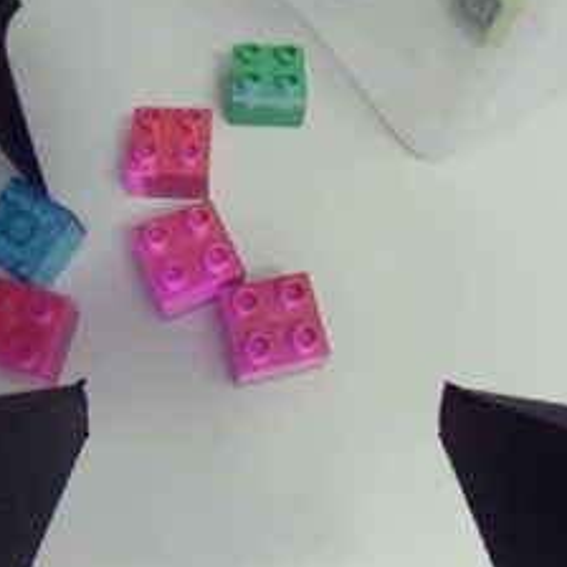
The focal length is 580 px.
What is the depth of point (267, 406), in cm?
20.0
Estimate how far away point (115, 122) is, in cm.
24.1
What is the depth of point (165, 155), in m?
0.21
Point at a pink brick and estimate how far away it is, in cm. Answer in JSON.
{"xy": [183, 244], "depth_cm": 20.1}
